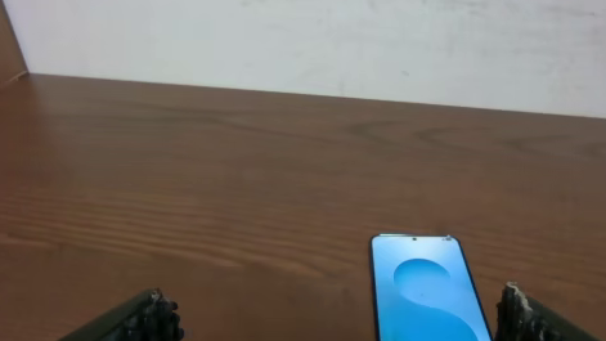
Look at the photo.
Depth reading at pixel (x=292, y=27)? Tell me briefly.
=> The distance between the lens and pixel (x=292, y=27) is 568 mm.
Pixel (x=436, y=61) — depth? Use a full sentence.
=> Relative to the camera, pixel (x=436, y=61) sits at a depth of 555 mm.
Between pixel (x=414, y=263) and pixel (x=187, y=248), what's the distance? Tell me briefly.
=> Straight-line distance, pixel (x=414, y=263) to pixel (x=187, y=248): 183 mm.
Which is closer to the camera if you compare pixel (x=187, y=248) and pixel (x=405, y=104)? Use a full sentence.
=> Of pixel (x=405, y=104) and pixel (x=187, y=248), the one nearer the lens is pixel (x=187, y=248).
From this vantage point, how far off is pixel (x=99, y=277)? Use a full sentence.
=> As far as I can tell, pixel (x=99, y=277) is 327 mm from the camera.
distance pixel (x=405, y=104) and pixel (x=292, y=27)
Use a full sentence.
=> A straight line from pixel (x=405, y=104) to pixel (x=292, y=27) would be 190 mm long.
